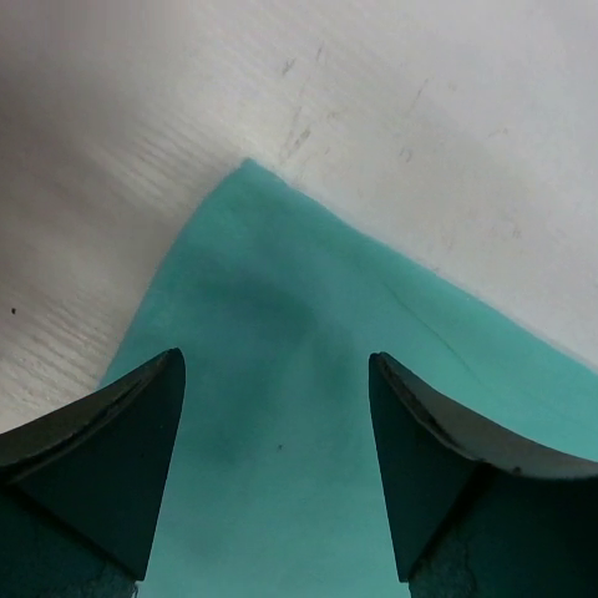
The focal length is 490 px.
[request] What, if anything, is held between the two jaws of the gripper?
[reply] Nothing; the jaws are open.
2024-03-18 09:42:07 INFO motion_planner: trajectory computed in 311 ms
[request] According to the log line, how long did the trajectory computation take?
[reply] 311 ms
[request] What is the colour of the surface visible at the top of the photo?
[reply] The surface is a whitish grey.
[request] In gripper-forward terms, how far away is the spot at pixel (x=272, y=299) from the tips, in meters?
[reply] 0.030
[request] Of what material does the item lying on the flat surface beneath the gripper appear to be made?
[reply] Fabric
